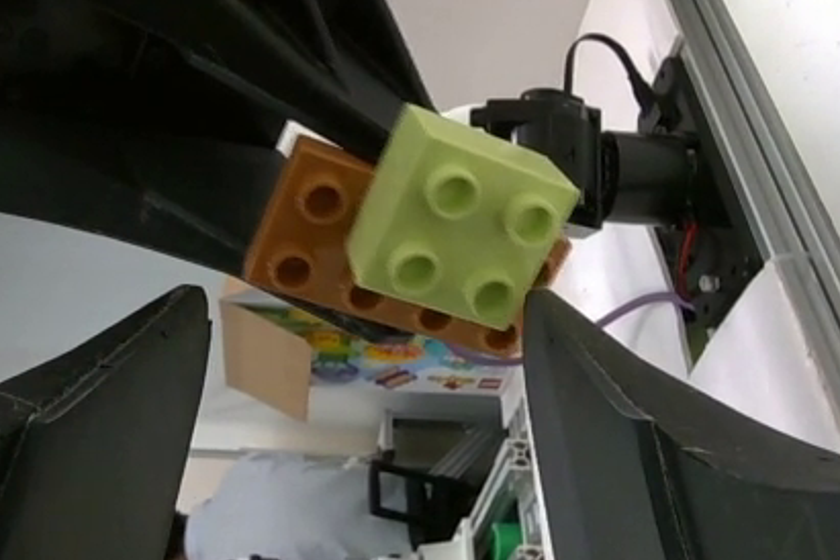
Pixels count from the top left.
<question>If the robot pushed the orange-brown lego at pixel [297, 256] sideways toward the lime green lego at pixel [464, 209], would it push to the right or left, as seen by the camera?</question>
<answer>right</answer>
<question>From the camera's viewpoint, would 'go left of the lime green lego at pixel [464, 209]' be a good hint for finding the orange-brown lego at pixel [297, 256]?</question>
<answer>yes</answer>
